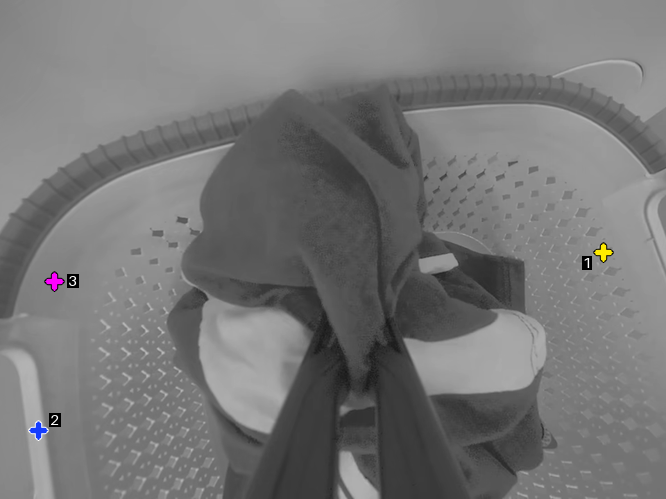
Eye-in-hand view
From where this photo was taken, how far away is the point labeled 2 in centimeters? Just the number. 13.1
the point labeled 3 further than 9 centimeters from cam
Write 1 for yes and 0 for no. 1
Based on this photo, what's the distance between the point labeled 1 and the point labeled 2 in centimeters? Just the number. 29.0
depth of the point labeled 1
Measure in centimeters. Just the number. 18.5
